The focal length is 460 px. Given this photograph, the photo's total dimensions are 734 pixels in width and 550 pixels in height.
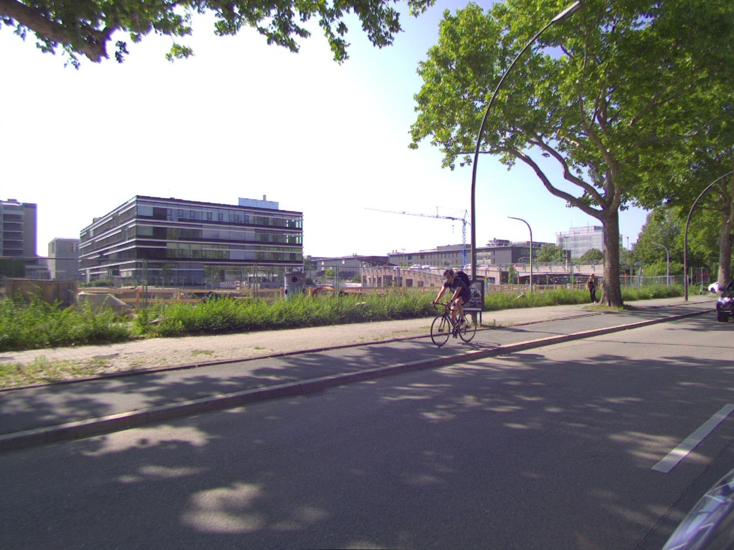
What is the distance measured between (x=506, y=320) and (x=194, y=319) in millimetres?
9811

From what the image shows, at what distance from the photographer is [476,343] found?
10505 millimetres

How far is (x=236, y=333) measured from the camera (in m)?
11.3

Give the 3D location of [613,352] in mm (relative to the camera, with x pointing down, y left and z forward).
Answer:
(1585, -5220, 9846)

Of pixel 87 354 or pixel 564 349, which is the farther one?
pixel 564 349

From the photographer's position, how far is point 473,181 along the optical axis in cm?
1399

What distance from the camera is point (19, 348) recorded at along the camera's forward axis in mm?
8838

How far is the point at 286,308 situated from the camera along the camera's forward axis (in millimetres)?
13664

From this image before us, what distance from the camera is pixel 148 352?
27.4ft

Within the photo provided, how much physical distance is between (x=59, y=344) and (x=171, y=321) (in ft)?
7.93

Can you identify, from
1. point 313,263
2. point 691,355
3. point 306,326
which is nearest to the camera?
point 691,355

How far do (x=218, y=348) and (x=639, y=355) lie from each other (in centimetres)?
841

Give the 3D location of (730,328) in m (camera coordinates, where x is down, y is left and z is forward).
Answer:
(1.59, -11.24, 14.51)

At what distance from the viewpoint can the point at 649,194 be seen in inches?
1502

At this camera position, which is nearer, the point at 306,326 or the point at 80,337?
the point at 80,337

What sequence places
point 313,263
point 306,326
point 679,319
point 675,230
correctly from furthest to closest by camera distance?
1. point 675,230
2. point 679,319
3. point 313,263
4. point 306,326

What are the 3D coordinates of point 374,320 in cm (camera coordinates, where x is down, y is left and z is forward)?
(145, -23, 1527)

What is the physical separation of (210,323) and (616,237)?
62.4 ft

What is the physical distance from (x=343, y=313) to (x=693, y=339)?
9.44m

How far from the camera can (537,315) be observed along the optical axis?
56.6ft

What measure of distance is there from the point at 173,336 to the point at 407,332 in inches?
222

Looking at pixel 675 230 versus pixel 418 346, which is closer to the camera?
pixel 418 346

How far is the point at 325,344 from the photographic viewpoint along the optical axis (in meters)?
9.48
